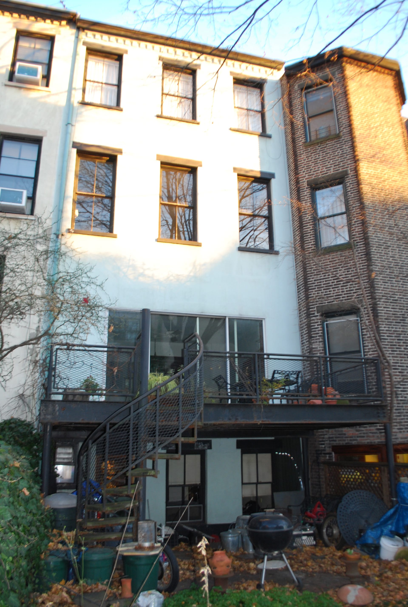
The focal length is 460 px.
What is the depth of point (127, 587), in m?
5.977
